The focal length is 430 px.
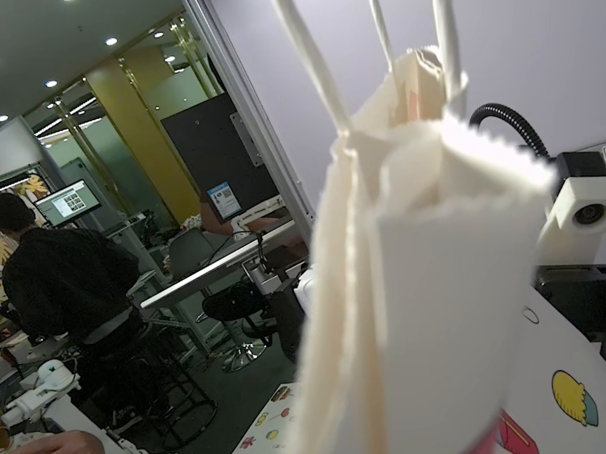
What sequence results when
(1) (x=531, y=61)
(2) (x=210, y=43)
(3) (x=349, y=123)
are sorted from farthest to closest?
(2) (x=210, y=43), (1) (x=531, y=61), (3) (x=349, y=123)

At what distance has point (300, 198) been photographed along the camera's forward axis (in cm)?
90.8

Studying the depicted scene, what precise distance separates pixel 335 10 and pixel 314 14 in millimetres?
37

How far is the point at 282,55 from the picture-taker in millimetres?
796

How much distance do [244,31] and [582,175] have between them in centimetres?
69.7

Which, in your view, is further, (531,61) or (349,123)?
(531,61)

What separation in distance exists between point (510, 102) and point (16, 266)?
2607 mm

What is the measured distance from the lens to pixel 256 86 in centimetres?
85.0

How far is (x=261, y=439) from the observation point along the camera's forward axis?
103.0cm

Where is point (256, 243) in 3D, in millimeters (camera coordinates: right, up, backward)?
(-89, -37, -1011)

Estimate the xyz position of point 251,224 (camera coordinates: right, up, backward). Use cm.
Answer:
(-10.4, 0.3, -105.0)

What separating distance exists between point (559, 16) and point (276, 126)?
1.695 ft

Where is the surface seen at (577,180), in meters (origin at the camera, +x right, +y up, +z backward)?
(0.160, 0.027, -0.223)

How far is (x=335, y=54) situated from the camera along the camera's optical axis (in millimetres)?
748

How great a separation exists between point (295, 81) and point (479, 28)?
1.086 ft

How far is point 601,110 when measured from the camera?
1.856 feet

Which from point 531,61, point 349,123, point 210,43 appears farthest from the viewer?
point 210,43

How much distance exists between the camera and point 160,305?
3.432ft

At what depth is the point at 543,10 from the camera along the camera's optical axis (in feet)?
1.85

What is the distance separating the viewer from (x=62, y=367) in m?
0.97

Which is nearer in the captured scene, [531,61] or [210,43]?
[531,61]

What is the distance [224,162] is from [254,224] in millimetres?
140
